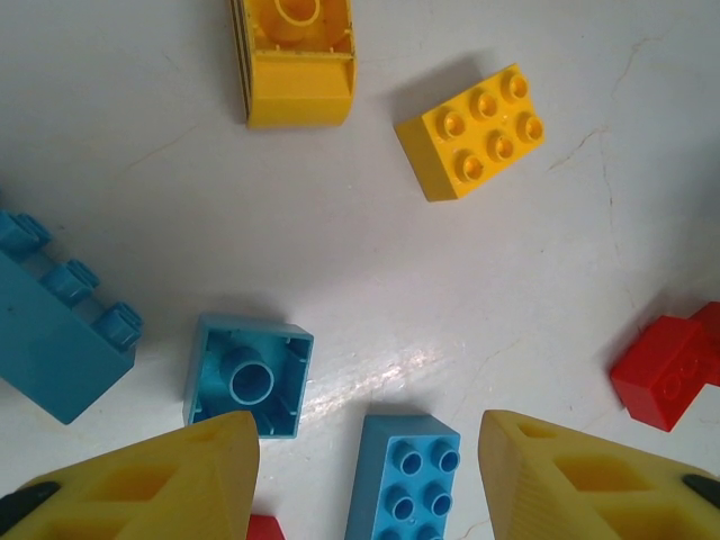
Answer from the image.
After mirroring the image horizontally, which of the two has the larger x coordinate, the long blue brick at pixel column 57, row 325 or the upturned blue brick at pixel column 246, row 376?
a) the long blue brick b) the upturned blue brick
a
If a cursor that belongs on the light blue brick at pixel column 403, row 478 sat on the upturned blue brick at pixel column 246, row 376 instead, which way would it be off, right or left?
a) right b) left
b
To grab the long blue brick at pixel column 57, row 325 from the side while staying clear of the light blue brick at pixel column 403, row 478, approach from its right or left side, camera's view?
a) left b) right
a
